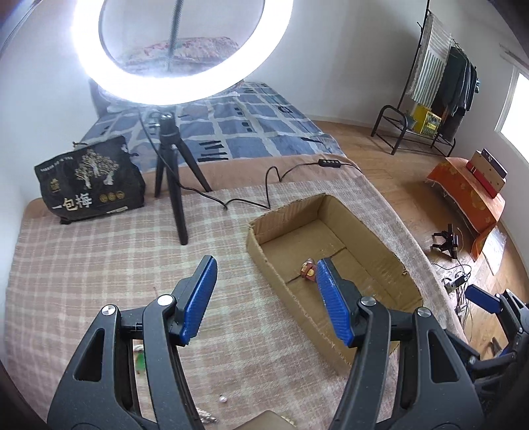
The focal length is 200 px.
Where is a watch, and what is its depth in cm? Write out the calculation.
Position in the image: (308, 270)
Edge pixels: (308, 258), (308, 280)
Size in the image = 280 − 258 = 22 px
True size ≈ 3.3 cm
Depth = focal length × true size ÷ size in the image = 200 × 3.3 ÷ 22 = 30.0 cm
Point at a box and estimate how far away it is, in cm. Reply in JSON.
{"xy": [281, 218], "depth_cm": 32.5}
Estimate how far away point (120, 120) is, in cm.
65.6
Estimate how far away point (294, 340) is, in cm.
22.9
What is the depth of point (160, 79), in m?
0.182
